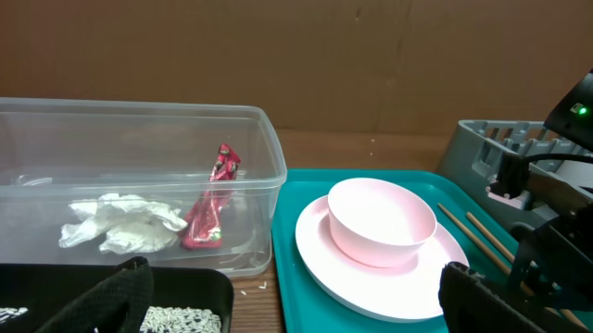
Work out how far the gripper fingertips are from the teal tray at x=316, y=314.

~7.8 inches

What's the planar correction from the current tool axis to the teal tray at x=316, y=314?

0.7 inches right, 6.4 inches down

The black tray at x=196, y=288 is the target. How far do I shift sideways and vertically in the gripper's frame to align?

3.2 inches left, 4.9 inches down

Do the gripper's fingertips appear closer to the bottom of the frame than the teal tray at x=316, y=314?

no

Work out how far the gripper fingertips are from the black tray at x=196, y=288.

~7.2 inches

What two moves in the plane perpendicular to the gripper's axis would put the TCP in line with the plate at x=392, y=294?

3.6 inches right, 6.5 inches down

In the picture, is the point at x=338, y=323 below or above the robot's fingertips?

below

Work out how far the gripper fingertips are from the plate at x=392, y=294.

~9.1 inches

